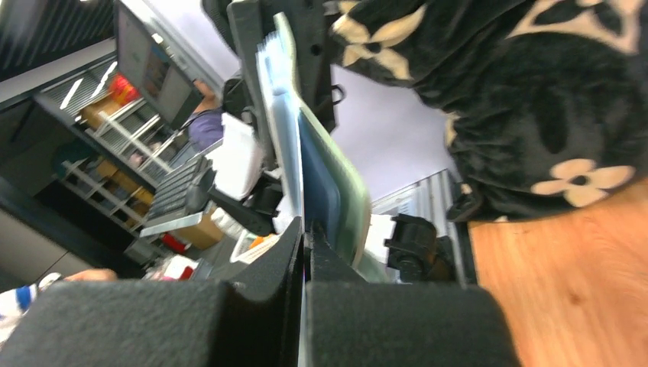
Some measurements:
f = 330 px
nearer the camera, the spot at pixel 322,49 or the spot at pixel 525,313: The spot at pixel 322,49.
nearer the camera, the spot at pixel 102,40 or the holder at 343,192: The holder at 343,192.
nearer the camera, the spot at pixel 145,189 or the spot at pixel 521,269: The spot at pixel 521,269.
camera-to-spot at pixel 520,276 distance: 0.484m.
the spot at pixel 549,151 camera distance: 0.445m.
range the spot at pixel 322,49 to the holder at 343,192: 0.134m.
